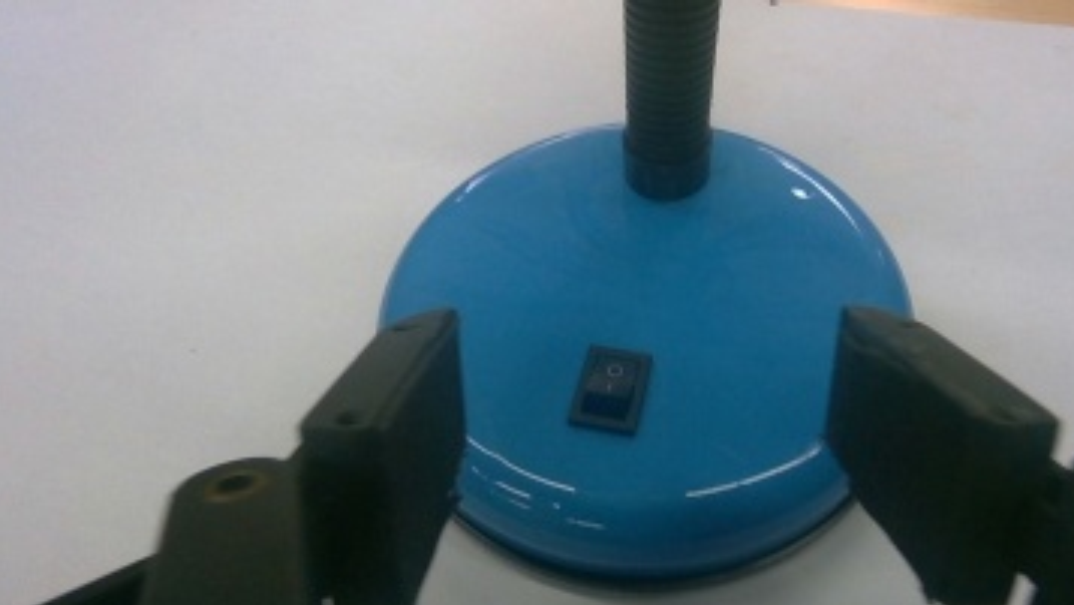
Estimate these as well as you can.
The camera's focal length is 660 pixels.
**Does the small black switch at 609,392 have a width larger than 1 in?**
no

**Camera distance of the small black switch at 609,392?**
14.8 cm

